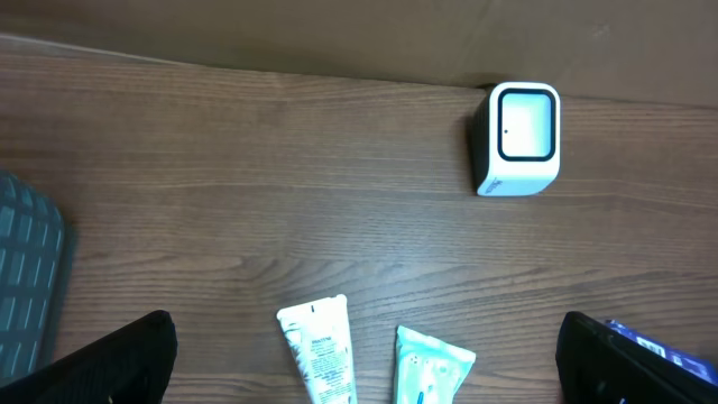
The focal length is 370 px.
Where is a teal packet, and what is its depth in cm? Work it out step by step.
Location: (434, 364)
Endpoints: (397, 364), (470, 367)
Apparent size = sqrt((470 - 397)**2 + (367 - 364)**2) = 73 px
True size ~ 8.1 cm
Distance = focal length * true size / apparent size = 370 * 8.1 / 73 = 41.1 cm
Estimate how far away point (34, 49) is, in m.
0.464
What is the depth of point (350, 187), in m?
0.461
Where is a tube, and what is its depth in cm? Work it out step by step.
Location: (315, 320)
Endpoints: (293, 355), (352, 348)
Apparent size = sqrt((352 - 293)**2 + (355 - 348)**2) = 59 px
True size ~ 6.1 cm
Distance = focal length * true size / apparent size = 370 * 6.1 / 59 = 38.3 cm
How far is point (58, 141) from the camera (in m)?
0.433
